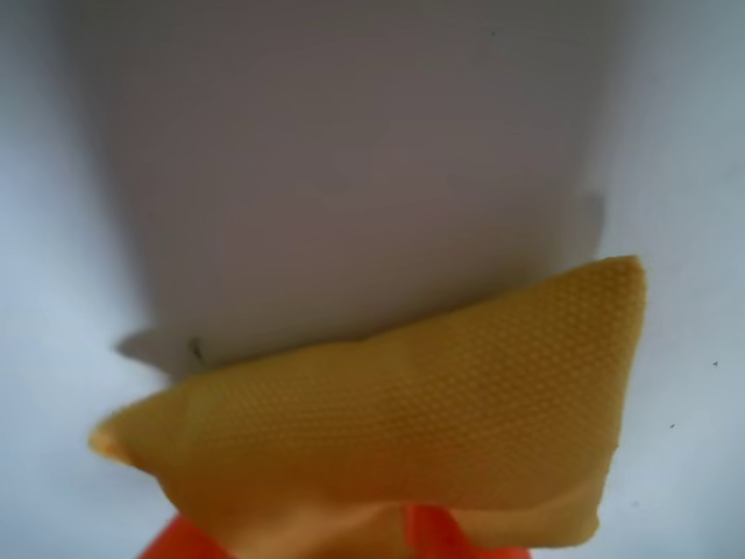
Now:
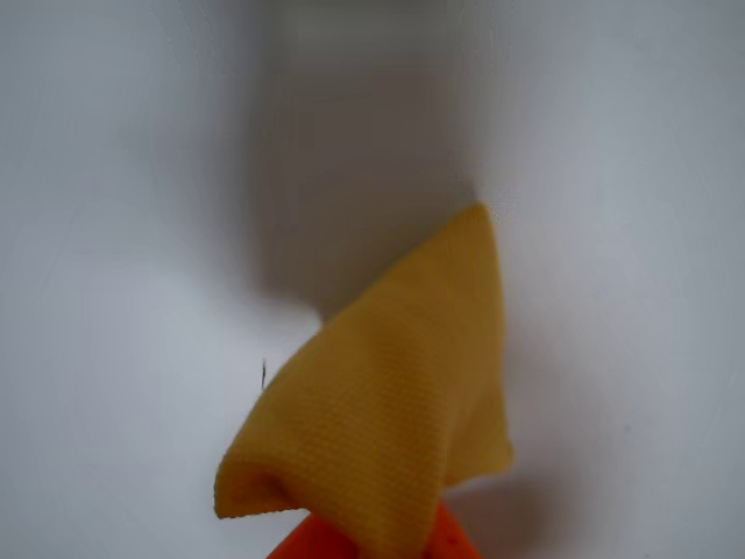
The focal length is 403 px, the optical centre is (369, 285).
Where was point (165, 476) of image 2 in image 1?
out of view
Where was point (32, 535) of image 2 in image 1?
out of view
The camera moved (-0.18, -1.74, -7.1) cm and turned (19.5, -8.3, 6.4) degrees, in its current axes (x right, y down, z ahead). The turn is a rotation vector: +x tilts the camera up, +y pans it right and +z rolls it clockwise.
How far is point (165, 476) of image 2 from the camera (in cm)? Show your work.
Same point in image 1: out of view, so can't triangulate
Estimated depth ~ 12.9 cm
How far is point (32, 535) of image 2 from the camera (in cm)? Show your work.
Same point in image 1: out of view, so can't triangulate
Estimated depth ~ 14.1 cm
